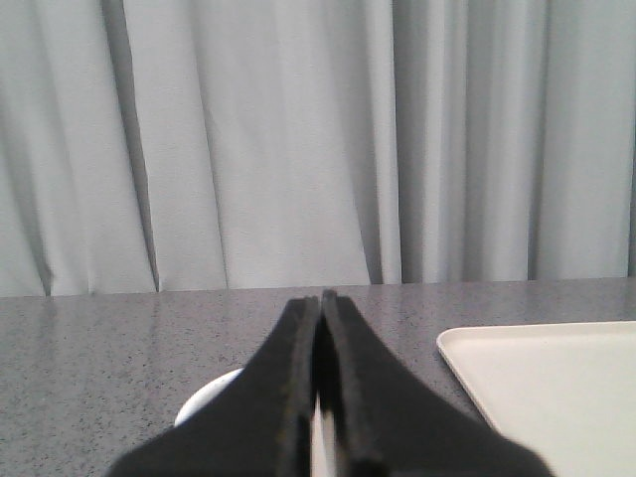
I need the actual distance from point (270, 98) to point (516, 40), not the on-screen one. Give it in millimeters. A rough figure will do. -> 315mm
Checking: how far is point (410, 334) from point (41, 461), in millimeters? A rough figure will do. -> 319mm
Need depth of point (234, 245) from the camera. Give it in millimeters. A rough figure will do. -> 648mm
